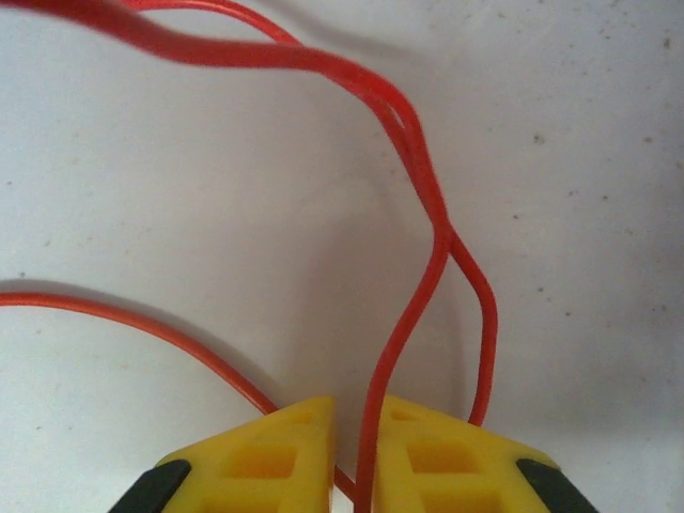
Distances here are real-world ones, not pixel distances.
distance from the point at (544,39) to the point at (143,48) is roughly 0.096 meters
The photo places the point at (222,162) at a depth of 0.099 meters.
The point at (207,206) sits 0.099 meters from the camera.
